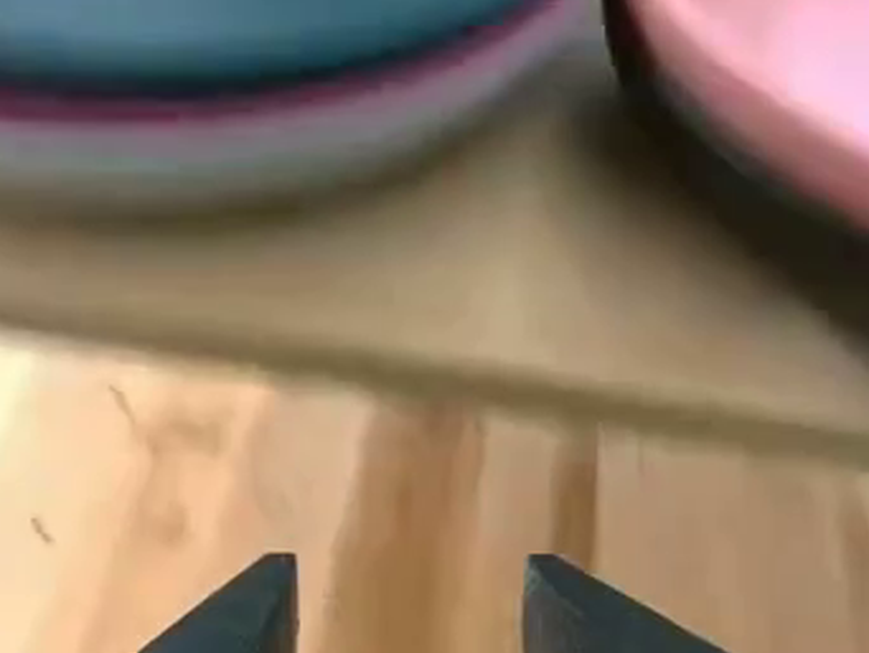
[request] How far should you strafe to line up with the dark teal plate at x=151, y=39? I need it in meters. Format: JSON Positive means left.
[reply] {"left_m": 0.039}
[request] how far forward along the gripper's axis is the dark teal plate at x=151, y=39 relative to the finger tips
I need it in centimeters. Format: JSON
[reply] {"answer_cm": 3.7}
